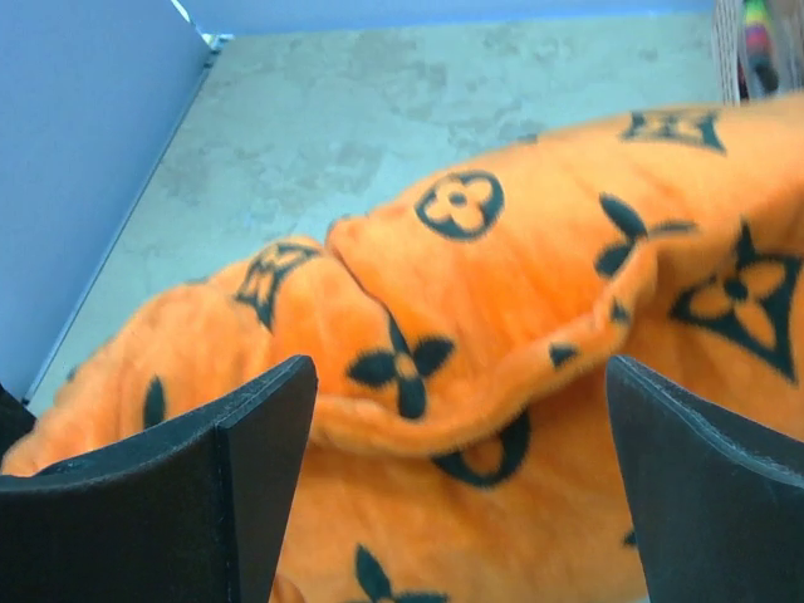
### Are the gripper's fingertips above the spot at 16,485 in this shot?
Yes.

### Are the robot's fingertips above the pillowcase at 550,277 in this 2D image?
No.

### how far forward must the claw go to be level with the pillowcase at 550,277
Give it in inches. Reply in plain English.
Counting only the direction the gripper points, the pillowcase at 550,277 is ahead of the jaw tips by 2.9 in.

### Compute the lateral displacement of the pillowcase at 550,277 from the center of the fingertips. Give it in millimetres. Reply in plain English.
Taken left-right from the claw, the pillowcase at 550,277 is located 38 mm to the right.

